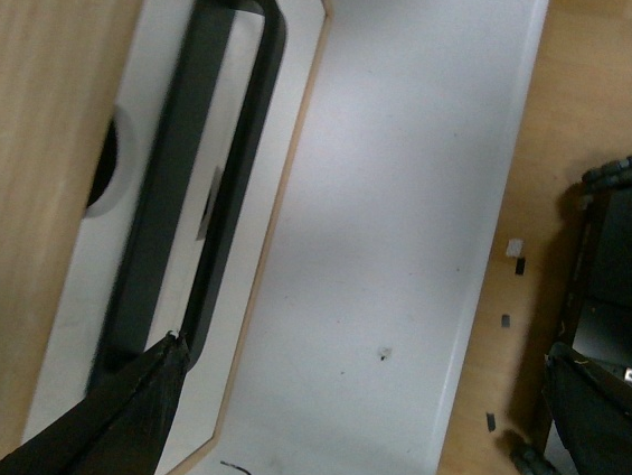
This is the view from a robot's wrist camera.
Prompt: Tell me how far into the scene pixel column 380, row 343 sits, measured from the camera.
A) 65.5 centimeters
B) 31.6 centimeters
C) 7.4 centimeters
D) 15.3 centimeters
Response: B)

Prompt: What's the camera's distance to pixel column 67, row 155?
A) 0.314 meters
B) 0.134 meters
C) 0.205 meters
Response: B)

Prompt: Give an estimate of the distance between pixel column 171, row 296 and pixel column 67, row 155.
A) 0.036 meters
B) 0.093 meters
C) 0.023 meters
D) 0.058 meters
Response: B)

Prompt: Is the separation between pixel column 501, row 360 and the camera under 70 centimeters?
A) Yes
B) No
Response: B)

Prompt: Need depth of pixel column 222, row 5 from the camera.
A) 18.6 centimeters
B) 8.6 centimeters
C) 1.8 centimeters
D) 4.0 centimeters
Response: A)

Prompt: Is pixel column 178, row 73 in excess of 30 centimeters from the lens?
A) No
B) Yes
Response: A)

